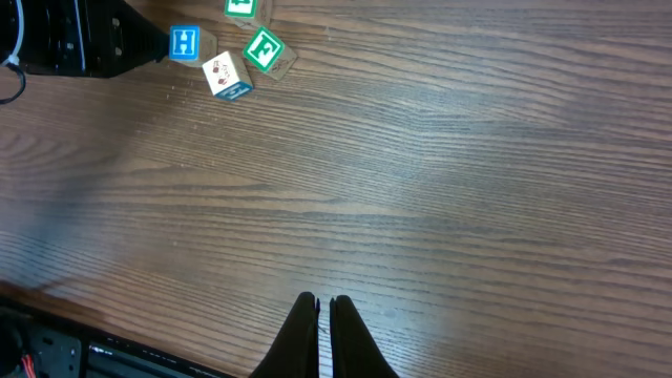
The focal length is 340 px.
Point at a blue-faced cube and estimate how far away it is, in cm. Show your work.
Location: (192, 41)
Edge pixels: (170, 46), (216, 46)
Span in pixels = 216 - 170 = 46 px
Real span ≈ 4.2 cm
Distance from the camera = focal length × real span / span in pixels = 340 × 4.2 / 46 = 31.0 cm
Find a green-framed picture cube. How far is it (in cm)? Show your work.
Location: (267, 51)
Edge pixels: (251, 39), (288, 68)
Span in pixels = √((288 - 251)² + (68 - 39)²) = 47 px
Real span ≈ 4.0 cm
Distance from the camera = focal length × real span / span in pixels = 340 × 4.0 / 47 = 28.9 cm
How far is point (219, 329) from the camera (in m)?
0.352
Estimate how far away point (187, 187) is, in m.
0.353
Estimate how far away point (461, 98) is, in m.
0.285
